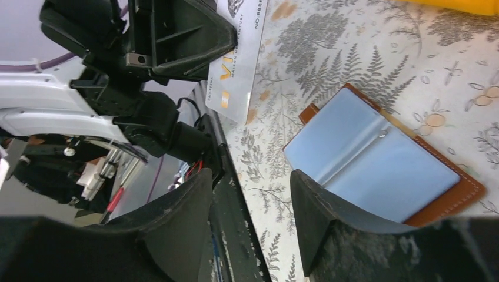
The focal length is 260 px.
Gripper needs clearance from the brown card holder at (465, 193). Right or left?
left
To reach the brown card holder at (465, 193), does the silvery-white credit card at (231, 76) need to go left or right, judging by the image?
right
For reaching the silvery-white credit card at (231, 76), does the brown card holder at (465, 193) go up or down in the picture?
up
